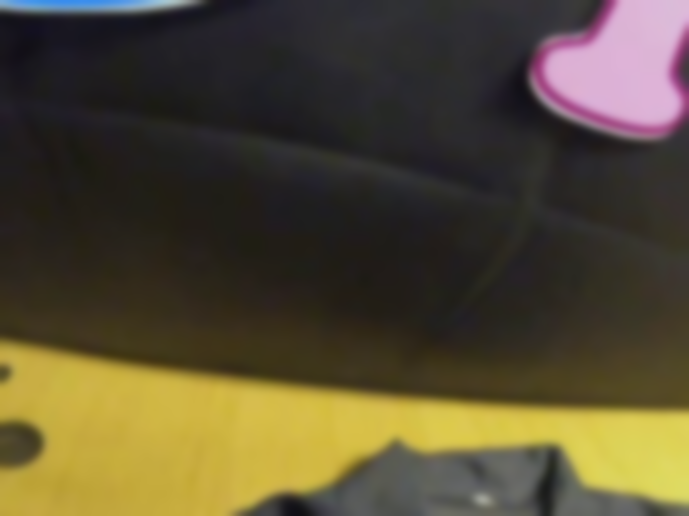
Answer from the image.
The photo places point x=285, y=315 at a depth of 0.404 m.
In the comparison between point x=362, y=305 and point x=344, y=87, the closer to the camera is point x=344, y=87.
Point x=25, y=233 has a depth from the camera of 0.336 m.
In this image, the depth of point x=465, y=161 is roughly 0.321 m.
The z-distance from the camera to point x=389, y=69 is 0.283 m.
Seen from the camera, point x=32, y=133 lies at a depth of 0.287 m.
